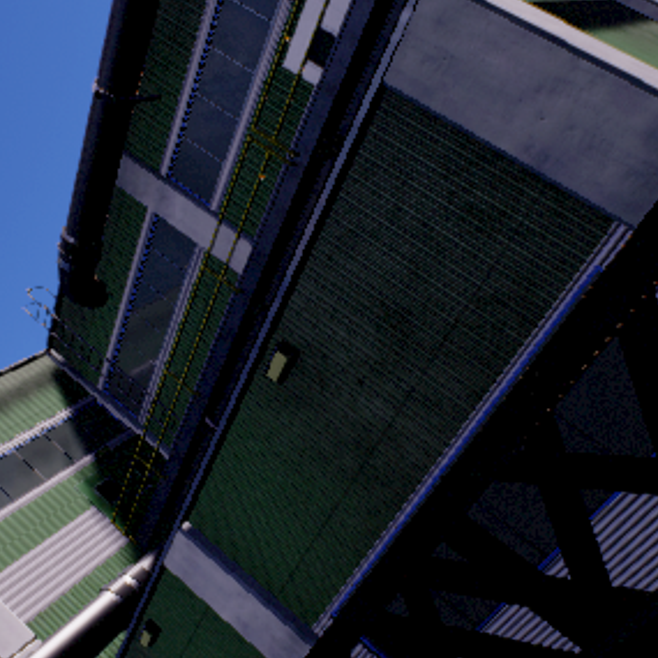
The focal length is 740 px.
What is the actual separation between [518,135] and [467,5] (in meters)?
1.16

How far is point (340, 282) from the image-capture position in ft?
27.2

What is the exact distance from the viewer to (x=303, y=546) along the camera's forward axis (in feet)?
32.7

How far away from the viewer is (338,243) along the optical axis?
8.16 metres

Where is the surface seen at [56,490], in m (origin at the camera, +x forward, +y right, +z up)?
(20.06, -7.82, -4.61)

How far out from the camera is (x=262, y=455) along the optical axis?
9781mm

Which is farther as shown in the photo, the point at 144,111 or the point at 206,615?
the point at 144,111

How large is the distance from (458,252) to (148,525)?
1456cm

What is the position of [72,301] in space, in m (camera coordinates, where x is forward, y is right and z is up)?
(21.05, -7.60, 0.81)

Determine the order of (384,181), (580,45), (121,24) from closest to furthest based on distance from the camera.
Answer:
(580,45)
(384,181)
(121,24)

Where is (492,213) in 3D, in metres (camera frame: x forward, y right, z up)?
(7.27, 1.49, 1.07)

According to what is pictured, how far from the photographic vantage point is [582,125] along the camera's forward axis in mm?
6465

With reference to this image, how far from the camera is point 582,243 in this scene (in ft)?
22.9

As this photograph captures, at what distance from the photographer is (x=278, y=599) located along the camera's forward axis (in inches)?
417

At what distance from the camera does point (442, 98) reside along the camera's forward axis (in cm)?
692

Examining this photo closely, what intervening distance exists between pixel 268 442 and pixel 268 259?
569 centimetres

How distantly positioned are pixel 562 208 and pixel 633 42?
406 cm

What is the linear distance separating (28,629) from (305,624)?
957 centimetres

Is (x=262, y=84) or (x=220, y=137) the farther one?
(x=220, y=137)

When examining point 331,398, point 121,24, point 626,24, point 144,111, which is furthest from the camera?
point 144,111

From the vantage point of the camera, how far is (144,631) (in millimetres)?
12142

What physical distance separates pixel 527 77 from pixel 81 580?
16.7 metres

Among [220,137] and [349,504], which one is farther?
[220,137]
